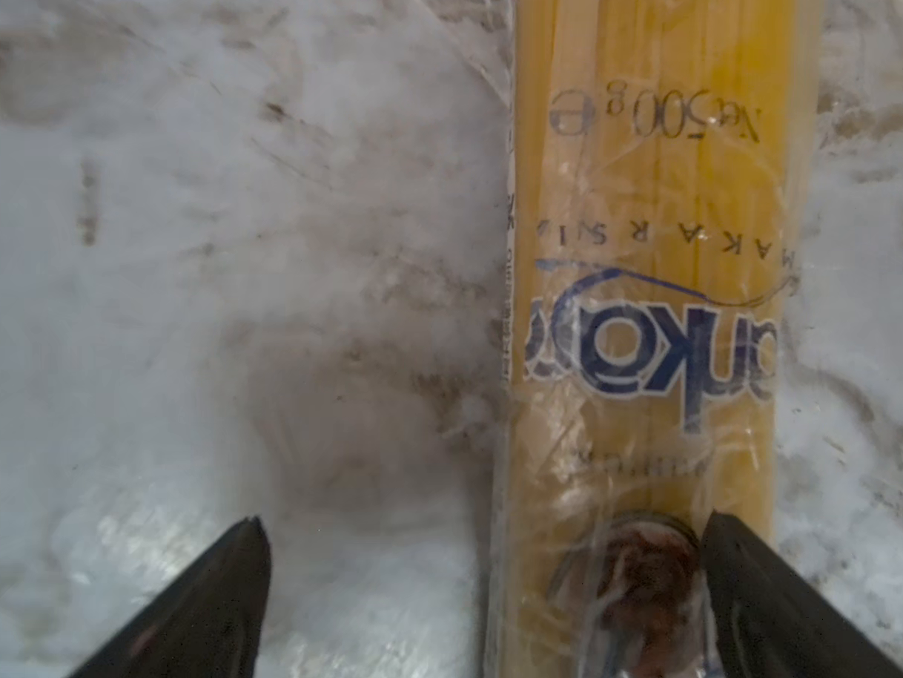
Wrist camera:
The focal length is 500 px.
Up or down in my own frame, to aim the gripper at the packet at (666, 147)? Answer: Up.
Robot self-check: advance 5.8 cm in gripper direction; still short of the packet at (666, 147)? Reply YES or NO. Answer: NO.
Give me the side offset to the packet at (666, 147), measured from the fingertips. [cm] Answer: 3.7 cm right.
